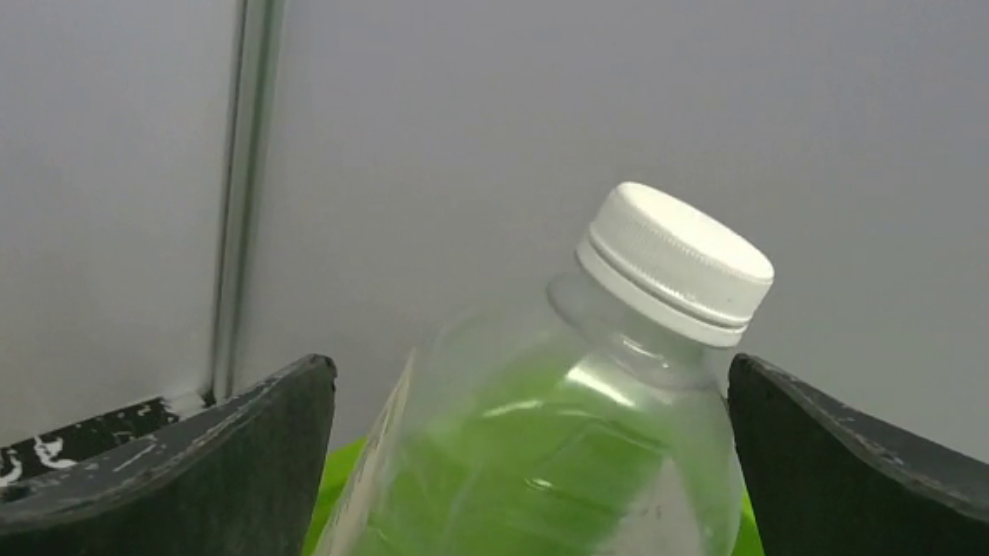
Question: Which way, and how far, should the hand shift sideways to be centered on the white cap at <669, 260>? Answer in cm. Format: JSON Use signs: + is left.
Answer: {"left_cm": -2.8}

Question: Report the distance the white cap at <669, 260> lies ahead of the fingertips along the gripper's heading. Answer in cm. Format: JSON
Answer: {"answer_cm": 1.2}

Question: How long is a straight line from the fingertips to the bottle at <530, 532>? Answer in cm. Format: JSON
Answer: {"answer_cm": 3.3}

